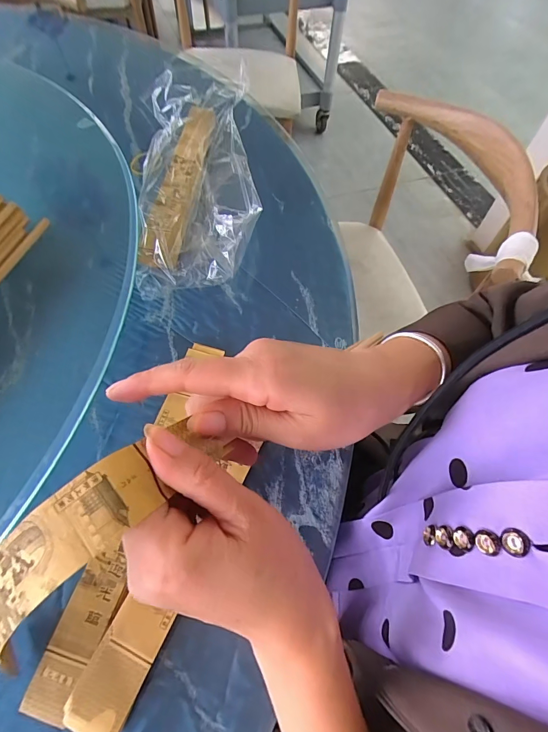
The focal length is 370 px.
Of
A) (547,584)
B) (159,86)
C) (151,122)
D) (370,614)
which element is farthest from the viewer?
(151,122)

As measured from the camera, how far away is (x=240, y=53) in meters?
1.318

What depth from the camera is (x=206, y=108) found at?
0.464m

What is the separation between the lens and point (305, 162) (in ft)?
5.578

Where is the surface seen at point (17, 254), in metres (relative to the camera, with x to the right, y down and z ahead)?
(-0.258, -0.112, 0.374)

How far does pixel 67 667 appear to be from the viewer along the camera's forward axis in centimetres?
23.1

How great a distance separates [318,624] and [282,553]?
0.140 ft

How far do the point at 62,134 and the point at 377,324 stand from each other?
1.990ft

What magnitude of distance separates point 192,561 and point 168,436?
51 mm

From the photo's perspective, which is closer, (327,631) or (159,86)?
(327,631)

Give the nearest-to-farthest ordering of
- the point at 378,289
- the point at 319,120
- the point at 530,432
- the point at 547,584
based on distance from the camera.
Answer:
1. the point at 547,584
2. the point at 530,432
3. the point at 378,289
4. the point at 319,120

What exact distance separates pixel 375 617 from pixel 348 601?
32 millimetres

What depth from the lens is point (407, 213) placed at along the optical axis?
1571mm

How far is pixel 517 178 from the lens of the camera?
564mm

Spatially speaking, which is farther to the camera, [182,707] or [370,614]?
[370,614]

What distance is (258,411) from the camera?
18.6cm

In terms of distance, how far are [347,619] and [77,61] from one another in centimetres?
86.6

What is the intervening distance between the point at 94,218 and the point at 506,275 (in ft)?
1.720

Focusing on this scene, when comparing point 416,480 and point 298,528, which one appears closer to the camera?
point 416,480

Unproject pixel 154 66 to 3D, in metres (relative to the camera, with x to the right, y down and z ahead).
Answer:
(-0.194, -0.484, 0.602)

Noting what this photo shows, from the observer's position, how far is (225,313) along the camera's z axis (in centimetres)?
37.8

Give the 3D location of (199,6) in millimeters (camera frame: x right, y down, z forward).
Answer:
(-423, -2040, 2112)

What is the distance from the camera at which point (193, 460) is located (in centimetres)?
16.3
